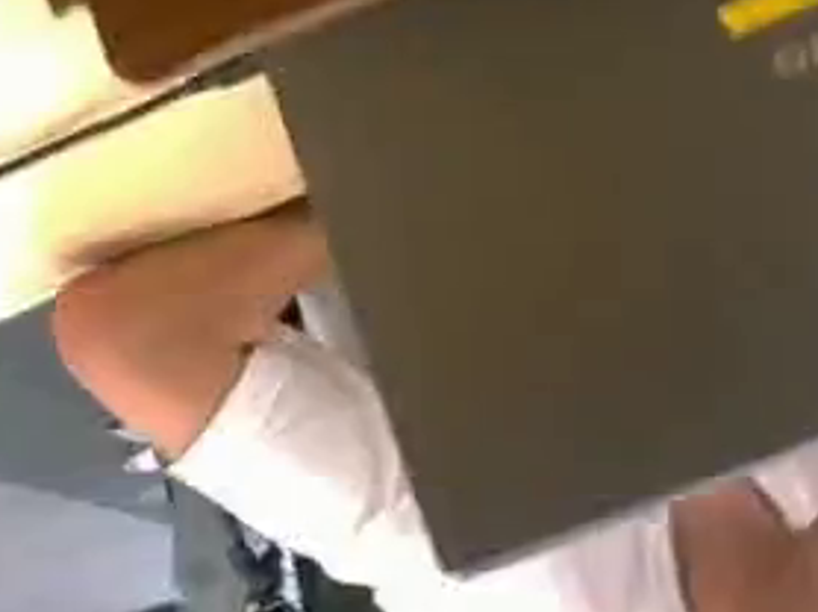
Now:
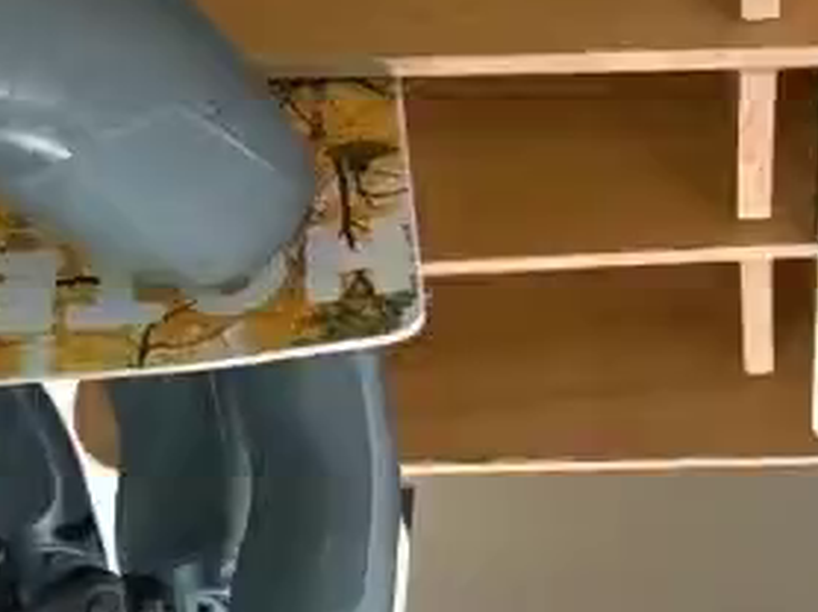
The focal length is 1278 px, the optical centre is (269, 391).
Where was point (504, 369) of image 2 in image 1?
out of view
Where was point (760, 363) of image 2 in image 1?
out of view
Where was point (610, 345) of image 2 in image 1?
out of view
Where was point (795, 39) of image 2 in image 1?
out of view
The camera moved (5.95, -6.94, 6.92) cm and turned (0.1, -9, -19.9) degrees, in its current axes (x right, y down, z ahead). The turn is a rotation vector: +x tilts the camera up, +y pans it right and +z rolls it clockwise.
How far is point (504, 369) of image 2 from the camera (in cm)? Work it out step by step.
Match in image 1: out of view, so can't triangulate
Depth by eye ≈ 17.1 cm
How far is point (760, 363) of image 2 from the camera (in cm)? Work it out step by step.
Match in image 1: out of view, so can't triangulate
Depth by eye ≈ 15.5 cm
